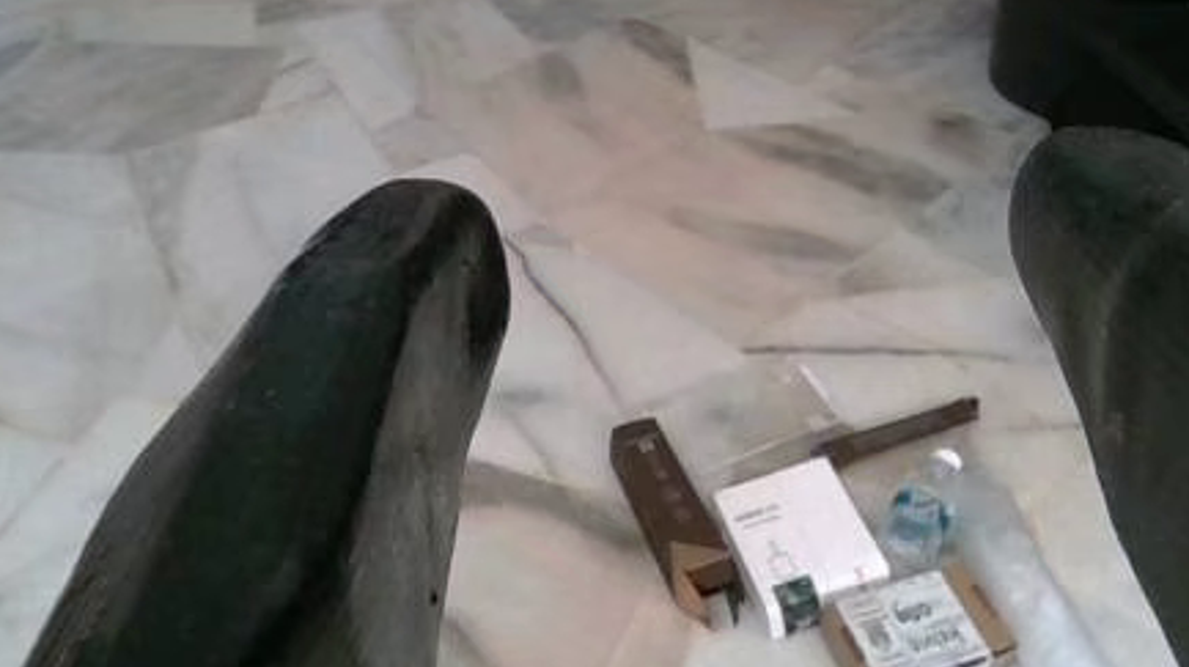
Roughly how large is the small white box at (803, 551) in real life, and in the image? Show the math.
Real span ~ 11.5 cm
Edges: (765, 476), (827, 599)
Apparent span = sqrt((827 - 765)**2 + (599 - 476)**2) = 138 px
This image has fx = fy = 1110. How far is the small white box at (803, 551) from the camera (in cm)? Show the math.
Depth = focal length * real span / apparent span = 1110 * 11.5 / 138 = 92.5 cm
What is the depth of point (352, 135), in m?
1.460
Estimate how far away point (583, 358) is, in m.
1.131
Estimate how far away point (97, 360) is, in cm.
113.1
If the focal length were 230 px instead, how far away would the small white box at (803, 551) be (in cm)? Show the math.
Depth = focal length * real span / apparent span = 230 * 11.5 / 138 = 19.2 cm
